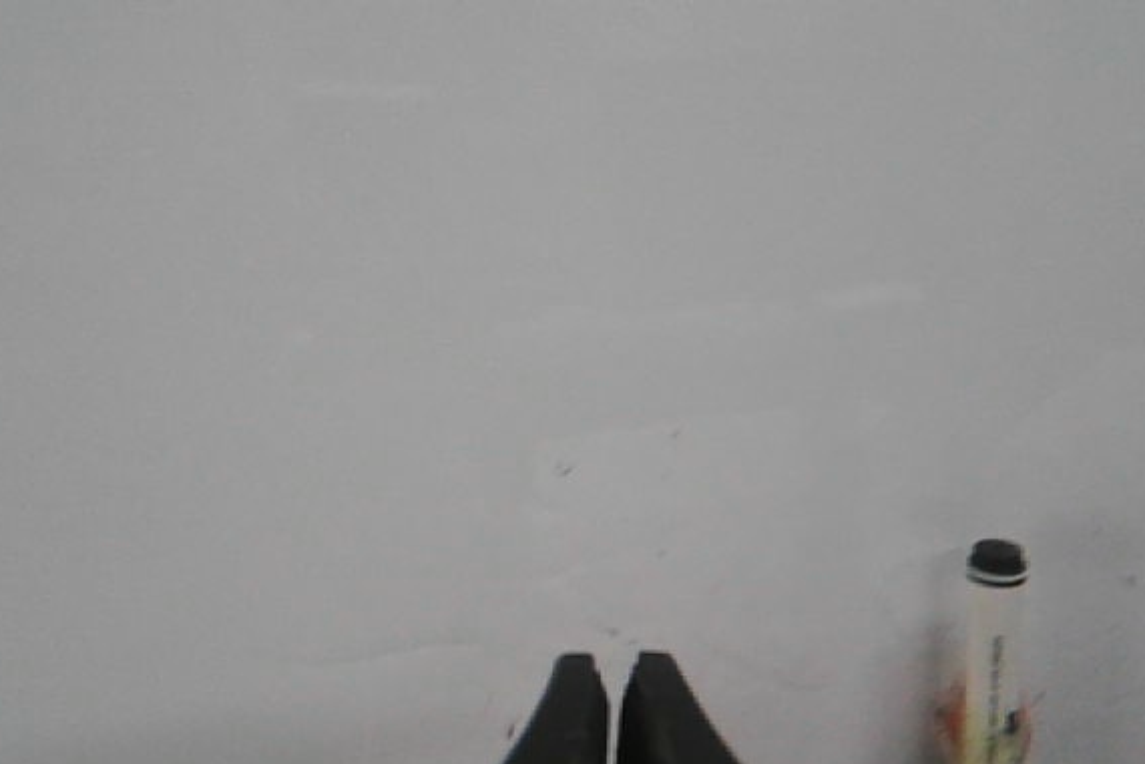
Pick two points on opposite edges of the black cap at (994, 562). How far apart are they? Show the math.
Actual size ≈ 1.6 cm
Opposite edges: (967, 562), (1025, 562)
Size in the image = 1025 - 967 = 58 px
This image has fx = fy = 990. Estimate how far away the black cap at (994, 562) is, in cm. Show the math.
Distance = focal length · actual size / size in the image = 990 · 1.6 / 58 = 27.3 cm
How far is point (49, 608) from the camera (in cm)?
24.3
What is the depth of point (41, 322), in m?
0.225
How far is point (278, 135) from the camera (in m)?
0.225
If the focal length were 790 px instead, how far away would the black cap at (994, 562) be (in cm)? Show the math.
Distance = focal length · actual size / size in the image = 790 · 1.6 / 58 = 21.8 cm
